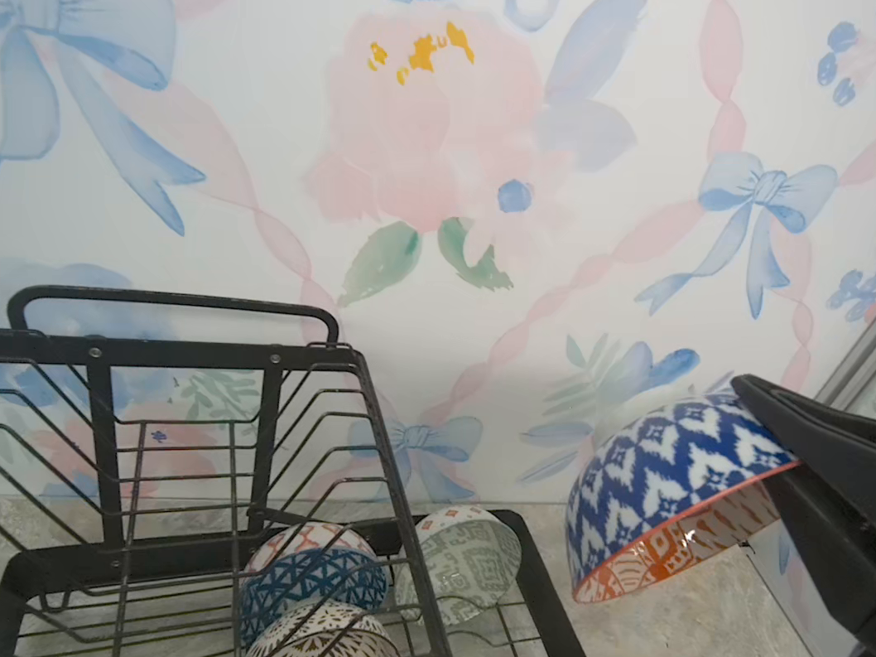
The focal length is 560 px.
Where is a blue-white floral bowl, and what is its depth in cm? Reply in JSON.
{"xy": [671, 498], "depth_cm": 18.3}
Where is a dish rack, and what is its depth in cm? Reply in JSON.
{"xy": [19, 612], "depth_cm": 39.4}
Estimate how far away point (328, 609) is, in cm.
38.1
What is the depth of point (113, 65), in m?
0.349
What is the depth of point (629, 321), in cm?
57.4
